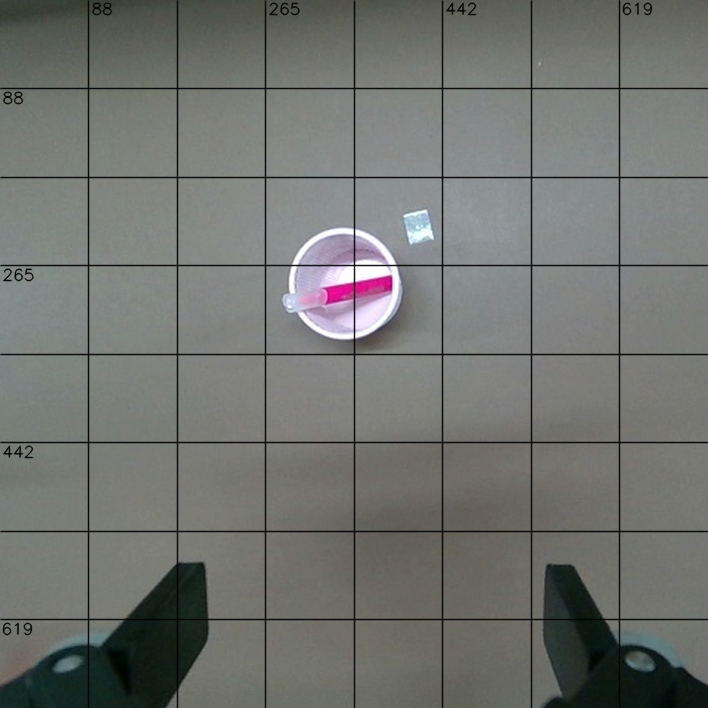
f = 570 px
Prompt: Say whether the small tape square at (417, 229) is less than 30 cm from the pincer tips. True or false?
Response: false

